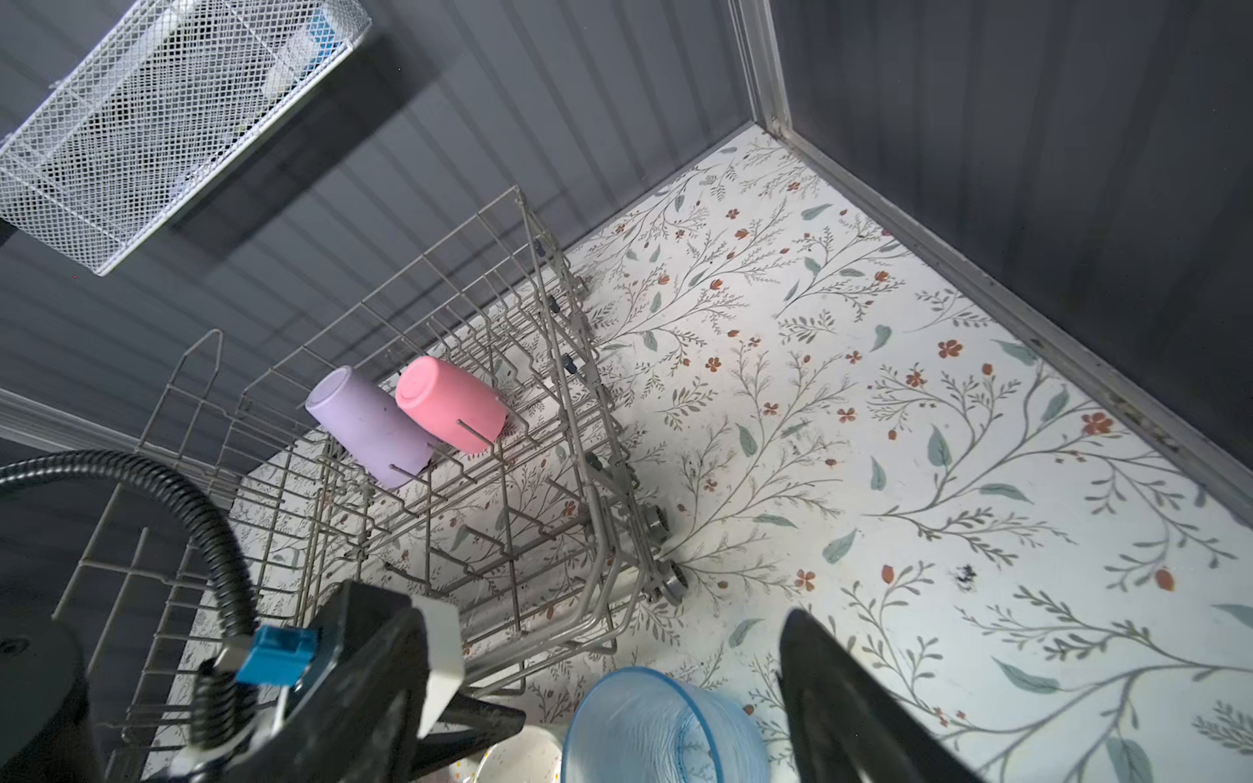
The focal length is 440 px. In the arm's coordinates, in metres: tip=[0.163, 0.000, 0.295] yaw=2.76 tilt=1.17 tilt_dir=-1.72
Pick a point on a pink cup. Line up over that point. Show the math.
Pink cup: pixel (441, 395)
Going straight down, the gripper lands at: (800, 700)
Offset right in the image ≈ -0.265 m
Offset up in the image ≈ 0.243 m
Image right, in the arm's axes = (cos(yaw), sin(yaw)) = (cos(2.76), sin(2.76)) = (-0.928, 0.372)
Image up, in the arm's axes = (-sin(yaw), cos(yaw)) = (-0.372, -0.928)
Move = offset right × image right + offset up × image up = -0.265 × (-0.928, 0.372) + 0.243 × (-0.372, -0.928) = (0.156, -0.324) m
Goal = tip + move = (0.163, 0.000) + (0.156, -0.324) = (0.319, -0.324) m
Length of the move = √(0.156² + (-0.324)²) = 0.360 m
Lined up before the move (within 0.02 m)? 0.360 ≥ 0.02, so no
